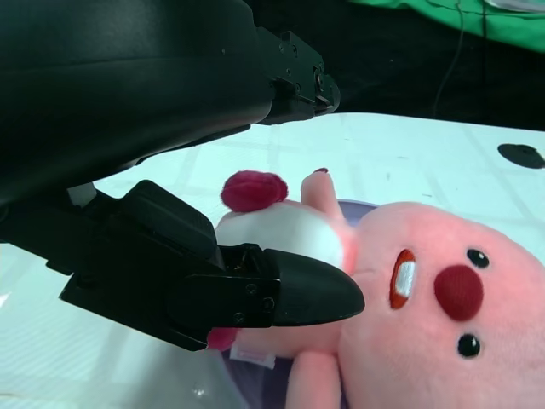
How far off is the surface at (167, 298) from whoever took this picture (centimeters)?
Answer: Around 9.0 cm.
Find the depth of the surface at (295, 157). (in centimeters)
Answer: Around 39.2 cm.
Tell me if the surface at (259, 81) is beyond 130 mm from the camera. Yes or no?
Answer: No.
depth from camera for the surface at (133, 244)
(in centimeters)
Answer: Around 8.4 cm.
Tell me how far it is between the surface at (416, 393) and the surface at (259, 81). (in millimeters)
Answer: Around 128 mm.
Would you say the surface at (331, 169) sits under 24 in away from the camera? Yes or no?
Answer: Yes.
